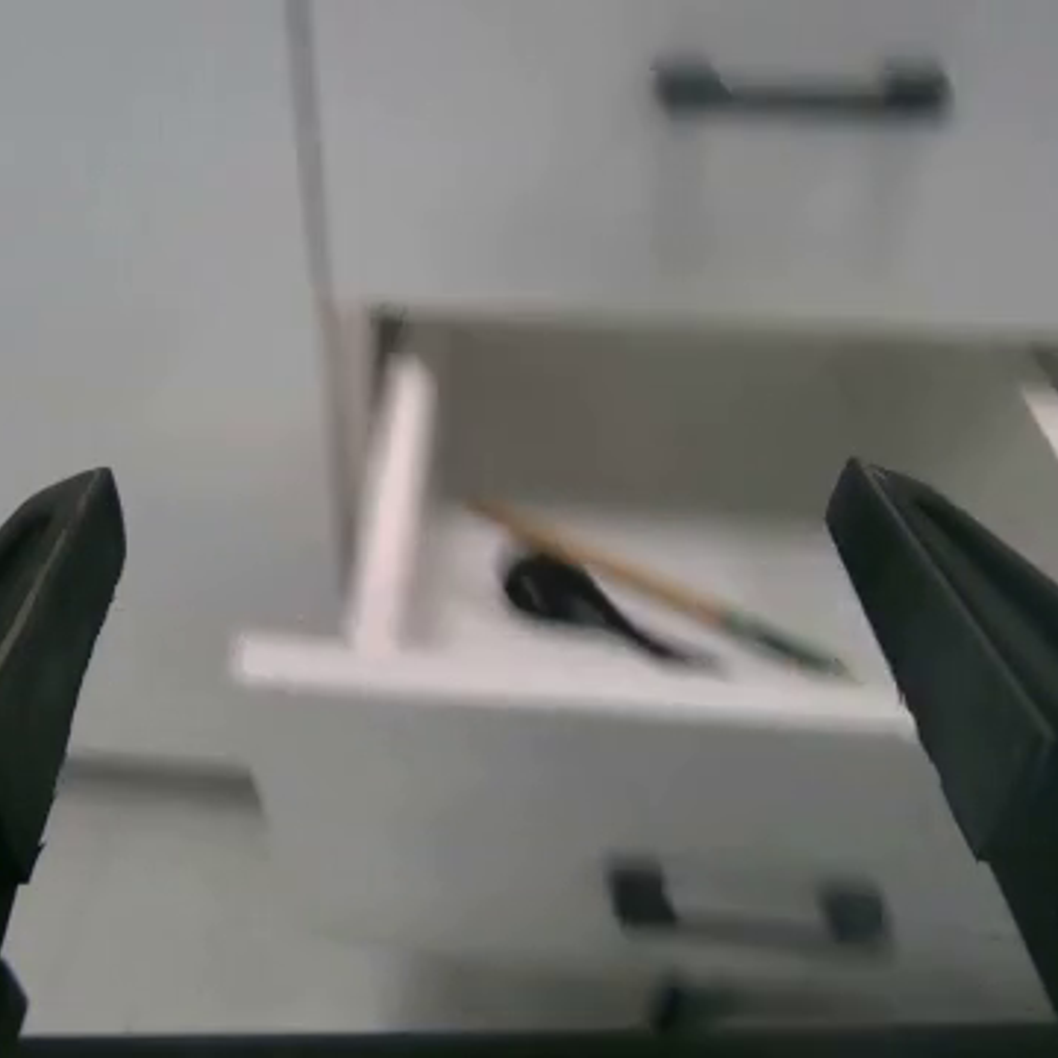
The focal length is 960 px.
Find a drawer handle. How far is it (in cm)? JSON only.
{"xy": [697, 92], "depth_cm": 40.3}
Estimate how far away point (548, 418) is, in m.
0.604
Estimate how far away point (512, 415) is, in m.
0.600
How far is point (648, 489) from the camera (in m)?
0.620
